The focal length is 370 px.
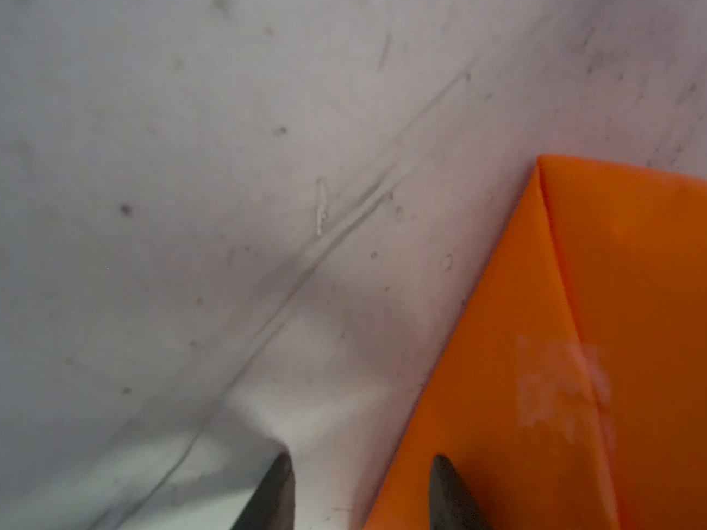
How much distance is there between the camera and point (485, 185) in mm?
83

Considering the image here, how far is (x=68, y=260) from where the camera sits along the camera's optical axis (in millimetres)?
52

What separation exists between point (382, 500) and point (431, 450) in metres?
0.03

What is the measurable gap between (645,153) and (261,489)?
0.14 metres

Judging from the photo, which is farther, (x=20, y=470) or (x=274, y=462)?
(x=274, y=462)

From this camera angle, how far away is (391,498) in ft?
0.39

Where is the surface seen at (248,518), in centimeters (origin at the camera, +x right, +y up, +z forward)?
(-2.1, -4.8, 7.4)

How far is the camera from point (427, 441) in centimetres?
10.8

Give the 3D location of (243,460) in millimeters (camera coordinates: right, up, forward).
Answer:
(-26, -44, 88)

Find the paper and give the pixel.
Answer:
(701,372)

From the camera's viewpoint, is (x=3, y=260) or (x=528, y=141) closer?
(x=3, y=260)

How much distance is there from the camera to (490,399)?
9.0cm

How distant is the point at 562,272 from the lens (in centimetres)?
7.9

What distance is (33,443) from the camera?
0.06m

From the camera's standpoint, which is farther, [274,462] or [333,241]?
[274,462]

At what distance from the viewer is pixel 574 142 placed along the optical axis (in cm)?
9.0

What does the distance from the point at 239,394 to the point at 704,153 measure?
168 millimetres
